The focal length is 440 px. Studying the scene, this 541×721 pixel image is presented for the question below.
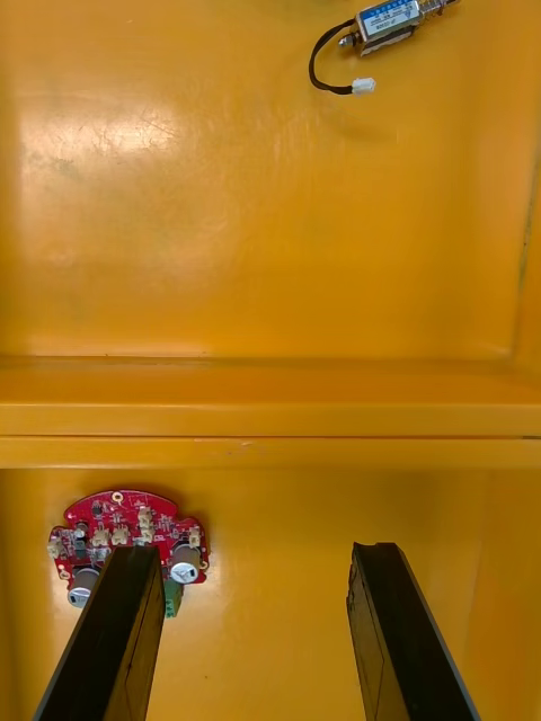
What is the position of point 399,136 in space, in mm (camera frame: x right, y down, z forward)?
(73, -111, 229)

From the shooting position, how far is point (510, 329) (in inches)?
9.96

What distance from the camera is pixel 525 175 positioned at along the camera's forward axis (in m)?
0.235

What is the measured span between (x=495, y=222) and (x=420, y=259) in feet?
0.147

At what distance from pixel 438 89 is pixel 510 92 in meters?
0.037

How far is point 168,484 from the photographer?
26.3 centimetres

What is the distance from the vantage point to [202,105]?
22.2cm

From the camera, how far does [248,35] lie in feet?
0.707

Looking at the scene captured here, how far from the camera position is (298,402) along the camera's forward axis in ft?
0.629

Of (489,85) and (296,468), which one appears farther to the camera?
(489,85)

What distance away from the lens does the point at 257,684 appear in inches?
11.65

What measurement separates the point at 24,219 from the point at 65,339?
0.218ft

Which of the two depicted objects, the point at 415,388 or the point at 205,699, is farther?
the point at 205,699

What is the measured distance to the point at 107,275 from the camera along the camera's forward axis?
9.37 inches

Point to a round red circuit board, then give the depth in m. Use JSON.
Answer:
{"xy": [118, 524], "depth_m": 0.254}

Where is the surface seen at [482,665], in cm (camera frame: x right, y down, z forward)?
(14.5, 20.5, 28.4)

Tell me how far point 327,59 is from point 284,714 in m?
0.407

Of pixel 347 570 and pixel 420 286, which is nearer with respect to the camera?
pixel 420 286
